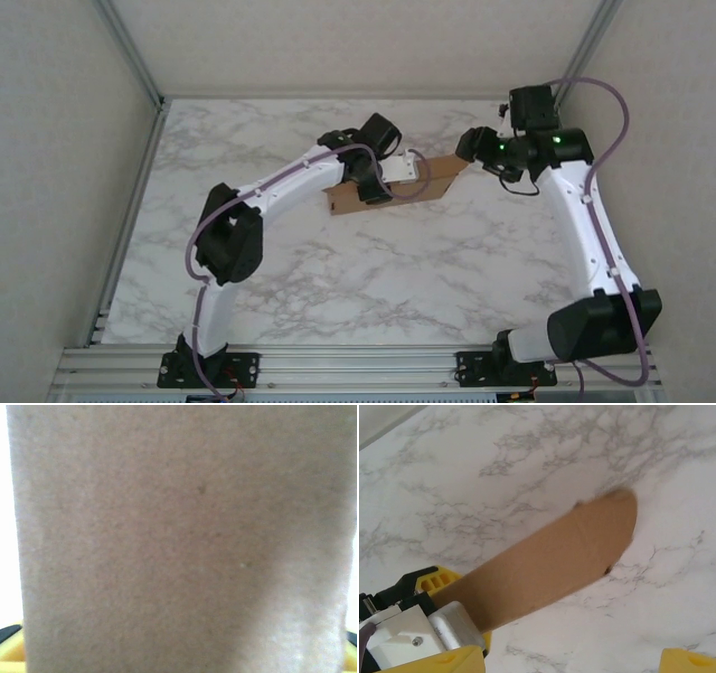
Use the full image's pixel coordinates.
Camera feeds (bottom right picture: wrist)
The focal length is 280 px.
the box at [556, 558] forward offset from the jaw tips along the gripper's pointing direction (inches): 4.7
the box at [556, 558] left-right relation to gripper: left
